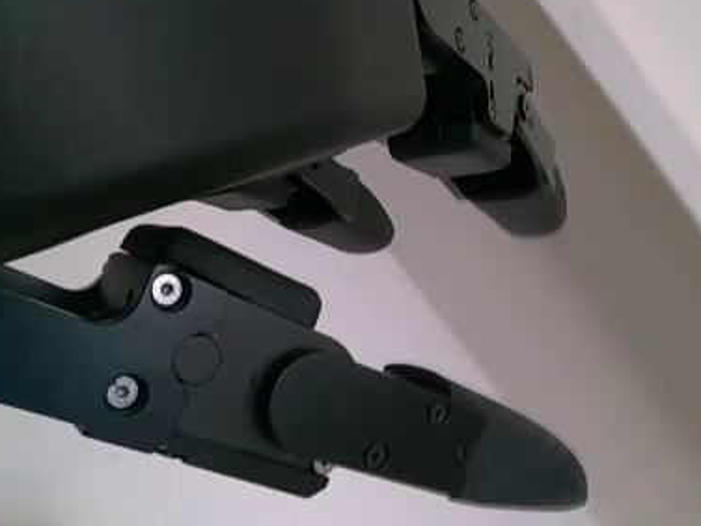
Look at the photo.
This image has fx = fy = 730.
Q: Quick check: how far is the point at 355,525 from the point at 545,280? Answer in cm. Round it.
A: 19 cm.
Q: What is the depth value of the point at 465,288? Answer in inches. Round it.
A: 17 in.
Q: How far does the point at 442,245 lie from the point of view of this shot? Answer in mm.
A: 443 mm.
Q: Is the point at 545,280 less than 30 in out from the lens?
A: Yep.
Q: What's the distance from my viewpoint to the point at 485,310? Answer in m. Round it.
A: 0.44 m.
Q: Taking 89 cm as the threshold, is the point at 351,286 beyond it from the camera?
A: Nope.
